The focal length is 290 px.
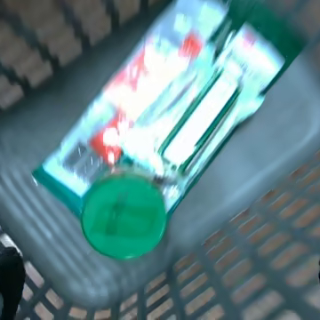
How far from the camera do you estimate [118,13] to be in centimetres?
27.8

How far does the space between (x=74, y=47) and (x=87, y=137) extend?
0.287 feet

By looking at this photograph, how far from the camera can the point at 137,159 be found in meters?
0.290

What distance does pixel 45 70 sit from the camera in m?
0.286

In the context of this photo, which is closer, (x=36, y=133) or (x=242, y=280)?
(x=242, y=280)

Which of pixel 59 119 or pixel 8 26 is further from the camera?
pixel 59 119

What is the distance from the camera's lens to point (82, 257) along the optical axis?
1.026ft

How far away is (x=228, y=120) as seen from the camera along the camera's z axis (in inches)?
11.47

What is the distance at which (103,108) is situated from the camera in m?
0.292

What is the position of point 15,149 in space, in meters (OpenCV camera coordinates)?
(-0.152, -0.011, 0.310)

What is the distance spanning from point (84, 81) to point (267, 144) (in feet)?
0.681

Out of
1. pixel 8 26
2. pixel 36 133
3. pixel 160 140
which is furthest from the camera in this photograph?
pixel 36 133

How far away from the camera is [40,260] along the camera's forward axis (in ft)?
1.012

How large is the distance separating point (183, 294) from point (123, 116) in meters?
0.174

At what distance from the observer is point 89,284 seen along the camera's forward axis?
0.314m

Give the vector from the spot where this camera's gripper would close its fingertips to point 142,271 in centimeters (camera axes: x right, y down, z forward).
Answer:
(-2.3, 8.6, 21.7)

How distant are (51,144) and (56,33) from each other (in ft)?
0.372

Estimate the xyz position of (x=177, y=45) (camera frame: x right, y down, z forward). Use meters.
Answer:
(0.018, -0.116, 0.291)

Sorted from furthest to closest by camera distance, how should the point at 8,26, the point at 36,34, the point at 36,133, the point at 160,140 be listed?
the point at 36,133
the point at 160,140
the point at 36,34
the point at 8,26

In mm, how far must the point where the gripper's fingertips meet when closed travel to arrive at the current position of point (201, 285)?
164

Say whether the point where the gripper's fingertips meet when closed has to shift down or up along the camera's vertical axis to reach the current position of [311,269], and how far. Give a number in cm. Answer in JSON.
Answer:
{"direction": "down", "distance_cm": 3.6}

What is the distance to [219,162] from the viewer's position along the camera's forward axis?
12.21 inches

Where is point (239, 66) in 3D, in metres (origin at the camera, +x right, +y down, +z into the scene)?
(0.082, -0.097, 0.294)

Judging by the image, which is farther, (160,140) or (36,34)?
(160,140)

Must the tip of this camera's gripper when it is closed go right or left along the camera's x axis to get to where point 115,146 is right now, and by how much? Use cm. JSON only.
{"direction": "left", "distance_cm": 4.8}

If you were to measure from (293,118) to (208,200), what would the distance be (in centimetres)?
12.9
